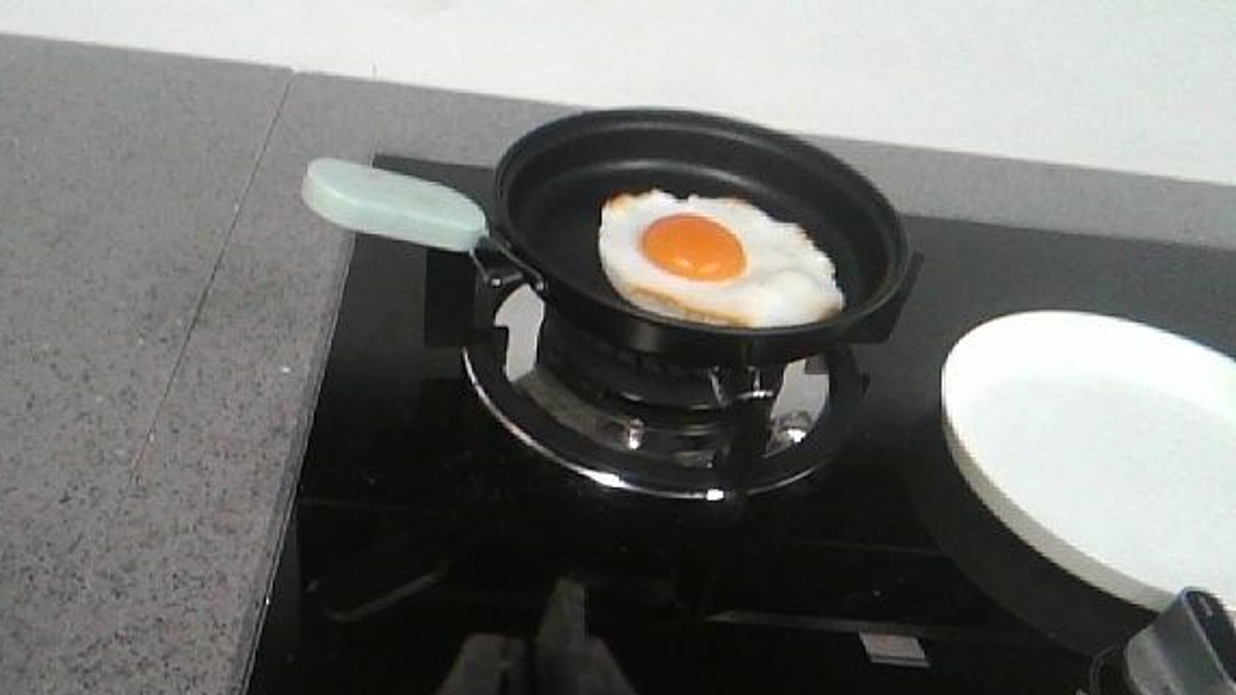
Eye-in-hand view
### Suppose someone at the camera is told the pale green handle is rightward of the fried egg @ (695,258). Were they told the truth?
no

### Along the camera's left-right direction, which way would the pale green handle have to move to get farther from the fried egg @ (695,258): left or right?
left

